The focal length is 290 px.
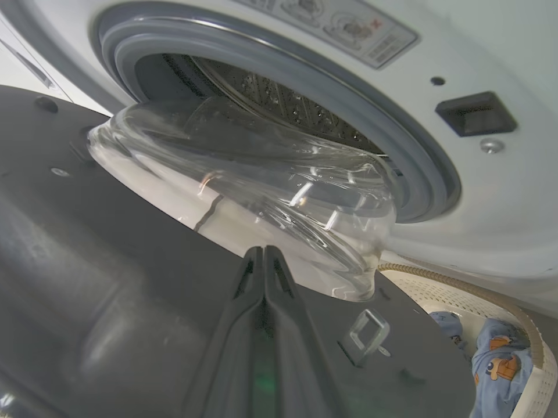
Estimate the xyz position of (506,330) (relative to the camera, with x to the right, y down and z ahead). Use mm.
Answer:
(283, 152, 372)

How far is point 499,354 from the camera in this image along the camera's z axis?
35.1 centimetres

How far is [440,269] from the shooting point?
1.341 ft

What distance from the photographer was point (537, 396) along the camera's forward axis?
0.286 meters

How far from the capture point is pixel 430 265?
417 mm

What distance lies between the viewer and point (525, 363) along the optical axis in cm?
32.3

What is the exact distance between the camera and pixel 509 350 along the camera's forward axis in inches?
13.70

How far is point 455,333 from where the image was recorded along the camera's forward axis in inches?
16.56

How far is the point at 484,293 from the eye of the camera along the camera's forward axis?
373mm

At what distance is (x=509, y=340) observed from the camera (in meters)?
0.359
